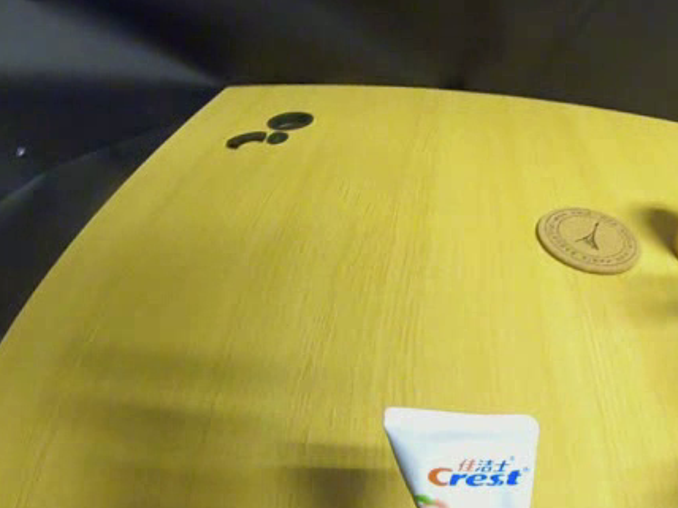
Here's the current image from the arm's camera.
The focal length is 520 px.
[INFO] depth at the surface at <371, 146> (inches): 21.2
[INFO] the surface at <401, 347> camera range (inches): 12.4
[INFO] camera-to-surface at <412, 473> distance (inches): 4.3
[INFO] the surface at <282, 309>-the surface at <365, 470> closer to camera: surface at <365, 470>
